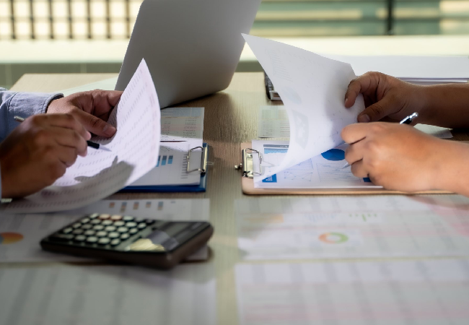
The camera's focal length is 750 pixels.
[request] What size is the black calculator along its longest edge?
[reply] 15.5 cm.
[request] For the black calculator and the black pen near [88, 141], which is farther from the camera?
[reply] The black pen.
